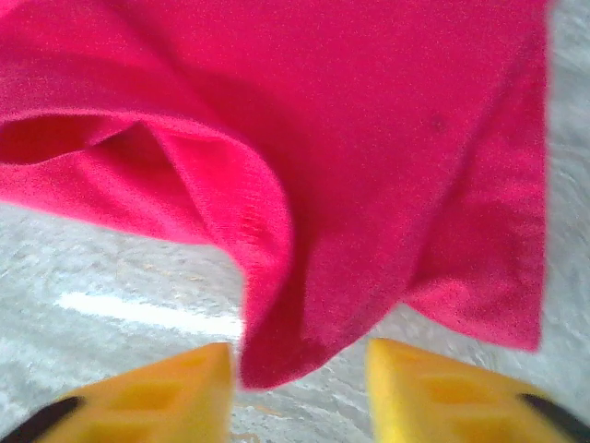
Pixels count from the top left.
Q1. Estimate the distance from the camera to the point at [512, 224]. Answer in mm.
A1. 120 mm

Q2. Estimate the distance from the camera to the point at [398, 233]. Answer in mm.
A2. 113 mm

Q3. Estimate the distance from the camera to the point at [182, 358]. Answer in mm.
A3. 81 mm

